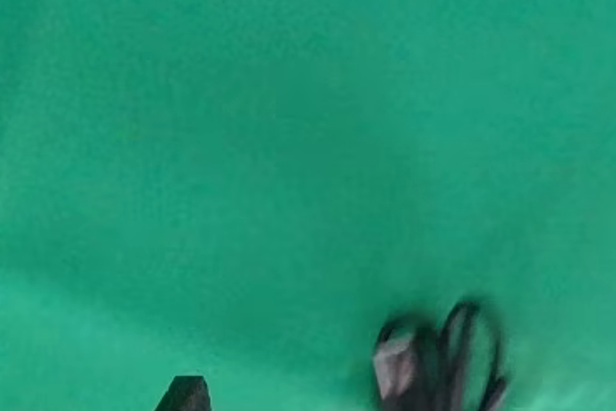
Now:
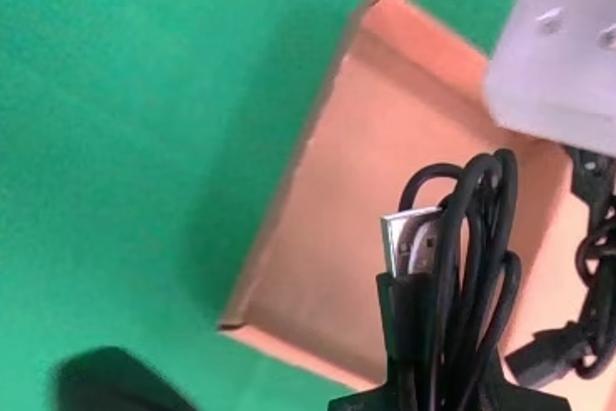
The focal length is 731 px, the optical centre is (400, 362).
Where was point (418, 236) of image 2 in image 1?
moved
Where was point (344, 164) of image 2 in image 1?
out of view
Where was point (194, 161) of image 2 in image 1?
out of view
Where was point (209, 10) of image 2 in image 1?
out of view
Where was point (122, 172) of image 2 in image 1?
out of view
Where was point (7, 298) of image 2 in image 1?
out of view
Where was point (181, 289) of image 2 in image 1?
out of view
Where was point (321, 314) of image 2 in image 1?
out of view
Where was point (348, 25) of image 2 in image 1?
out of view
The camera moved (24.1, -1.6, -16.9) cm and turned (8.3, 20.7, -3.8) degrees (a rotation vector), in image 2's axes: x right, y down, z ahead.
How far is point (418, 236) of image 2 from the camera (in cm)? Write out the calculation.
Same point in image 1: it moved, so can't triangulate
Depth by eye ≈ 13.9 cm
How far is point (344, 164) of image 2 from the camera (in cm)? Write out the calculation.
Same point in image 1: out of view, so can't triangulate
Depth by eye ≈ 50.0 cm
